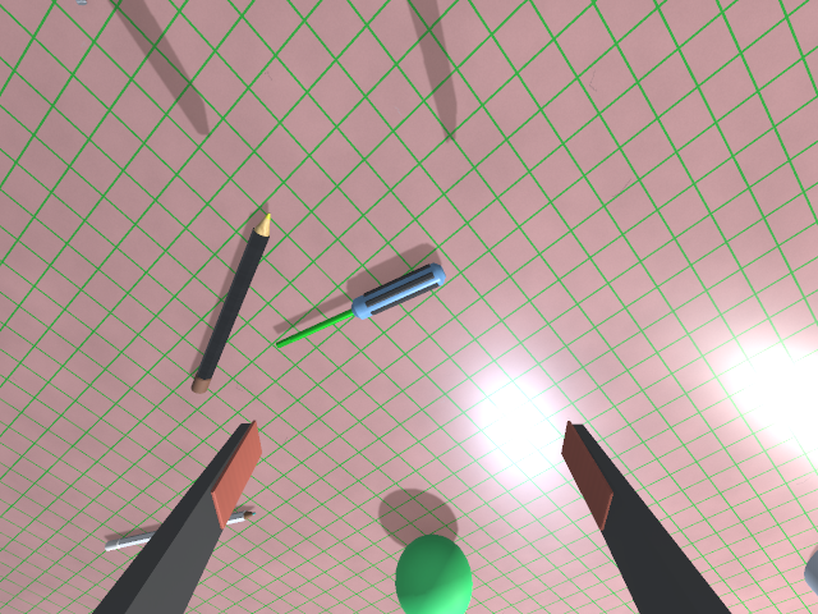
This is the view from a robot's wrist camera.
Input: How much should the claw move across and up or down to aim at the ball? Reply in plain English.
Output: The offset is 1.6 cm right and 17.5 cm down.
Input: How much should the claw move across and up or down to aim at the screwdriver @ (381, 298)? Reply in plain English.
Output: The offset is 1.6 cm left and 1.8 cm up.
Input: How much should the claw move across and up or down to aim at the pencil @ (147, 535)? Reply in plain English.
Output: The offset is 21.2 cm left and 19.3 cm down.
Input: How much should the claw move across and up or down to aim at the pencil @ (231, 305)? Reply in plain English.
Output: The offset is 10.2 cm left and 1.1 cm up.
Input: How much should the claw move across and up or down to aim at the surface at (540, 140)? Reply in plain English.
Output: The offset is 6.2 cm right and 9.7 cm up.
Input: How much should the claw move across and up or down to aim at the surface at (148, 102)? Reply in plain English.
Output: The offset is 12.7 cm left and 11.4 cm up.
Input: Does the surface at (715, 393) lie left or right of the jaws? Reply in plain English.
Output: That's right.
